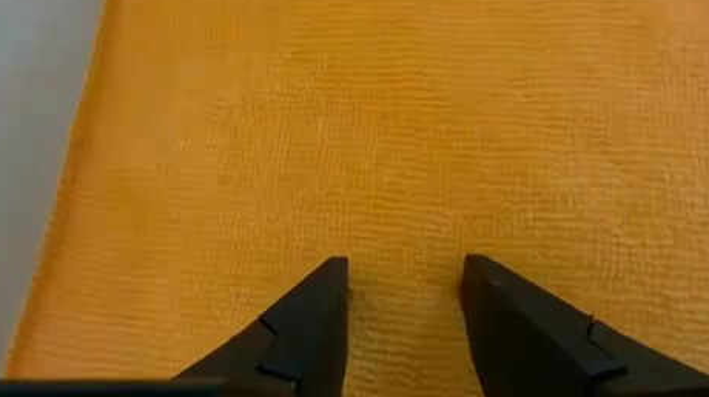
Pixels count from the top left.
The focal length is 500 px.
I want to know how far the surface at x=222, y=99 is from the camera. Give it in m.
0.14 meters
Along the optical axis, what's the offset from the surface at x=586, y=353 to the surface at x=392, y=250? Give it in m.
0.05 meters
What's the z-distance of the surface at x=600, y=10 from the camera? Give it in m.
0.12 meters
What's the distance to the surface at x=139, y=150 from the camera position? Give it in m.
0.14 meters
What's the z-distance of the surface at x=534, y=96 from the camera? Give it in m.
0.12 meters
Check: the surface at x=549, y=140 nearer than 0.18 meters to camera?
yes
